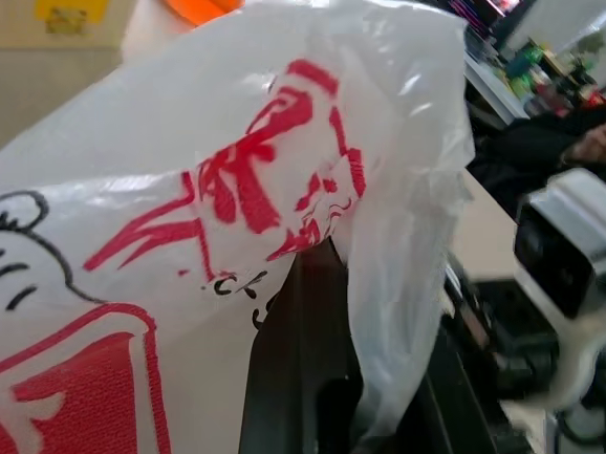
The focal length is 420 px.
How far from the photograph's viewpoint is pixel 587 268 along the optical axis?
13.7 cm

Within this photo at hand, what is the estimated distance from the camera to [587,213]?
0.14 m

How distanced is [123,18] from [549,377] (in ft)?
1.17

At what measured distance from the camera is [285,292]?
0.07 m

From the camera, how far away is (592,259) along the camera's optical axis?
0.443 ft

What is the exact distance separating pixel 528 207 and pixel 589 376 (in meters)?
0.07

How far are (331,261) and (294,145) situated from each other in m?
0.03

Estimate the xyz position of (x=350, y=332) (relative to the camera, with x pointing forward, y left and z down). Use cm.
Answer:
(6.2, -0.7, 1.6)

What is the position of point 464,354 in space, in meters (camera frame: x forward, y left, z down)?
(0.179, -0.069, 0.055)

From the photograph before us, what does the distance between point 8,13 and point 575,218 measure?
325 mm

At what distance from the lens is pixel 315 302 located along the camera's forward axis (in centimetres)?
6.4

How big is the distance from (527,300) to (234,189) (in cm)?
14.5

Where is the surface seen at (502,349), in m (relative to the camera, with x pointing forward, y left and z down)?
(0.168, -0.081, 0.050)

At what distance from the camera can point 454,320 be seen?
0.613 ft

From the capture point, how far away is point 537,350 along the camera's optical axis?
167 mm

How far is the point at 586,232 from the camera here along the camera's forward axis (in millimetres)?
141

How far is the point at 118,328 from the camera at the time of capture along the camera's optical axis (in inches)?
3.96
